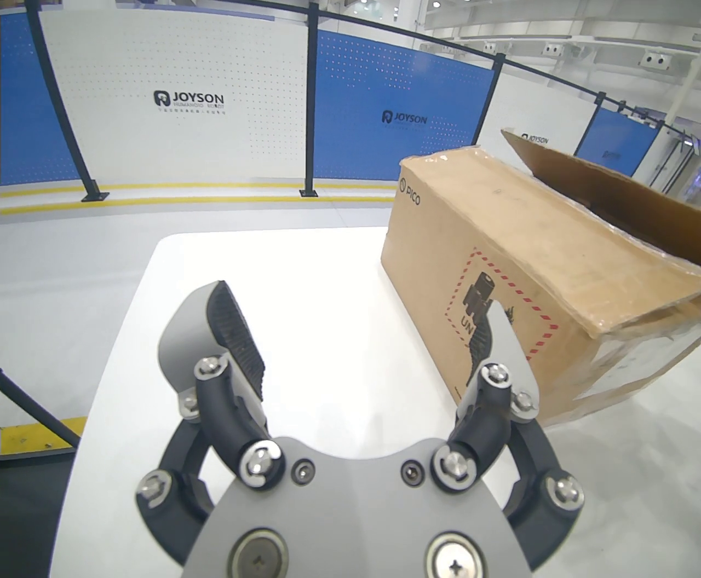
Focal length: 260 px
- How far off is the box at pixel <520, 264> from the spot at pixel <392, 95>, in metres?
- 2.23 metres or so.
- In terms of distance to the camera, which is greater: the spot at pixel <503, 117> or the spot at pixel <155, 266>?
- Farther: the spot at pixel <503, 117>
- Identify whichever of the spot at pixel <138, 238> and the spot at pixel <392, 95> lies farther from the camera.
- The spot at pixel <392, 95> sits farther back.
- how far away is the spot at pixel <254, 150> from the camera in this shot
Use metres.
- I'd estimate 1.87 metres.
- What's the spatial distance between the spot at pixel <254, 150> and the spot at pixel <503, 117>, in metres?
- Just about 2.12 metres.
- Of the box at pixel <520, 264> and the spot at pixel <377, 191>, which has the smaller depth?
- I'd say the box at pixel <520, 264>.
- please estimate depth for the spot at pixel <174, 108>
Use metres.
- About 1.54 metres.
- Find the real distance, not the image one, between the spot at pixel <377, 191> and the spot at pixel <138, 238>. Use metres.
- About 1.87 metres.
